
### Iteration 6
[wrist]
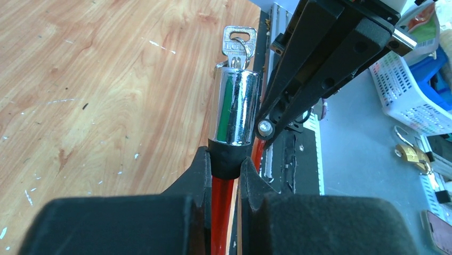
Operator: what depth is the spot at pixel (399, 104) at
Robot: 59.6 centimetres
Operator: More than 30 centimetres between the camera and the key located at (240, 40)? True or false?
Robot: false
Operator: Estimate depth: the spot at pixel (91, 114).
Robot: 26.7 centimetres
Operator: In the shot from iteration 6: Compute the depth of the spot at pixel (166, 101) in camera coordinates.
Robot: 32.4 centimetres

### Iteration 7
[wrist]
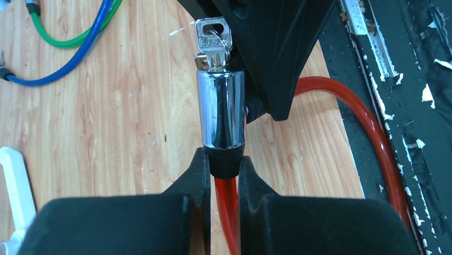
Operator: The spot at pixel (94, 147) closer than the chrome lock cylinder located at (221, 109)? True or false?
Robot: false
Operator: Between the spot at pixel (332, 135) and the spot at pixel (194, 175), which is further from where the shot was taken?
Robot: the spot at pixel (332, 135)
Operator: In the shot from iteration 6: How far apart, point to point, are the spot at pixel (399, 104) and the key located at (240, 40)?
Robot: 64.3 centimetres

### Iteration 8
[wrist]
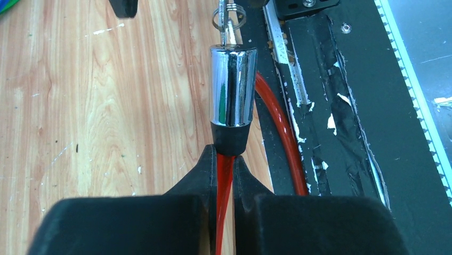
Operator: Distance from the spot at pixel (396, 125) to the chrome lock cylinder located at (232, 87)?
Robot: 19.2 centimetres
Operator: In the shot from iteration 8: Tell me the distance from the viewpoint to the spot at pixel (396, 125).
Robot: 21.9 centimetres
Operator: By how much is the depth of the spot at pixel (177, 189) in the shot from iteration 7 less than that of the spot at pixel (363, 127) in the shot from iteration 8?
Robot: 13.6 centimetres

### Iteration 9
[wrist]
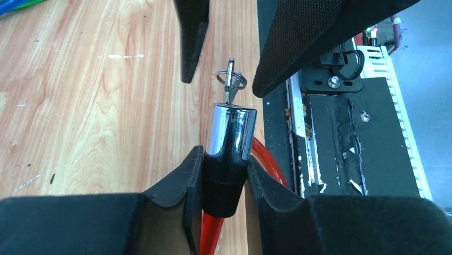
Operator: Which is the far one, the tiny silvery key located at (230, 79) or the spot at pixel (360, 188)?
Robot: the spot at pixel (360, 188)
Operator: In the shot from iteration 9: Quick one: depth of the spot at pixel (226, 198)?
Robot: 11.7 centimetres
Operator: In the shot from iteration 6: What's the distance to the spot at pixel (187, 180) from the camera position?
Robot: 9.6 centimetres
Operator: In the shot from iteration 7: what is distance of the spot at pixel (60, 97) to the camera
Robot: 41.9 centimetres
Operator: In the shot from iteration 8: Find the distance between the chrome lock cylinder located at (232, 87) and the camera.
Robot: 11.2 centimetres
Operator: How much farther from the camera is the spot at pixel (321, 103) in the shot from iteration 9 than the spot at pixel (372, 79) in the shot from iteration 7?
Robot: 4.3 centimetres
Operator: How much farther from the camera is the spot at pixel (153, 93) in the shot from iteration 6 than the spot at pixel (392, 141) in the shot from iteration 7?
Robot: 11.4 centimetres
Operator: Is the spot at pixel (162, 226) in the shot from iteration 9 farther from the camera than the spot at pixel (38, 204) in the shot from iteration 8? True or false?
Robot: false
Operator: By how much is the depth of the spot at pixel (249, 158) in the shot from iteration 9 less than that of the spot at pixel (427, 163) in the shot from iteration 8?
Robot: 8.7 centimetres
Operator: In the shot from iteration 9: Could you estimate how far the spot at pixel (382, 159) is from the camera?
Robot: 23.5 centimetres
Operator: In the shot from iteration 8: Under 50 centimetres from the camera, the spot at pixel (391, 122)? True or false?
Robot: true
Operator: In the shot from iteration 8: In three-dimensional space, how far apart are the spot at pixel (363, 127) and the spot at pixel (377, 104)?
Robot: 2.7 centimetres
